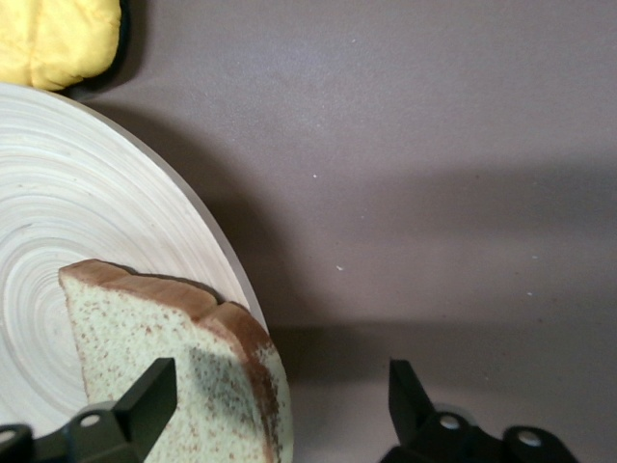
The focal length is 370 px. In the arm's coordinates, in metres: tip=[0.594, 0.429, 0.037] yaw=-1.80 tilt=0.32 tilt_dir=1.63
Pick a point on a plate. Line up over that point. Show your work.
Plate: at (87, 192)
Going straight down, the gripper lands at: (286, 368)
Error right in the picture ~ -0.107 m
Error up in the picture ~ 0.075 m
Picture right, in the arm's axes = (cos(yaw), sin(yaw)) = (cos(-1.80), sin(-1.80)) = (-0.227, -0.974)
Picture up, in the arm's axes = (-sin(yaw), cos(yaw)) = (0.974, -0.227)
Move = error right * picture right + error up * picture up = -0.107 * (-0.227, -0.974) + 0.075 * (0.974, -0.227) = (0.097, 0.087) m
Goal = tip + move = (0.594, 0.429) + (0.097, 0.087) = (0.691, 0.516) m
Length of the move = sqrt(0.097**2 + 0.087**2) = 0.130 m
Already lined up (within 0.02 m)? 0.130 >= 0.02, so no
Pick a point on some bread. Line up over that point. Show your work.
Bread: at (131, 318)
Going straight down, the gripper lands at: (286, 368)
Error right in the picture ~ -0.071 m
Error up in the picture ~ 0.019 m
Picture right, in the arm's axes = (cos(yaw), sin(yaw)) = (cos(-1.80), sin(-1.80)) = (-0.227, -0.974)
Picture up, in the arm's axes = (-sin(yaw), cos(yaw)) = (0.974, -0.227)
Move = error right * picture right + error up * picture up = -0.071 * (-0.227, -0.974) + 0.019 * (0.974, -0.227) = (0.035, 0.065) m
Goal = tip + move = (0.594, 0.429) + (0.035, 0.065) = (0.629, 0.494) m
Length of the move = sqrt(0.035**2 + 0.065**2) = 0.074 m
Already lined up (within 0.02 m)? 0.074 >= 0.02, so no
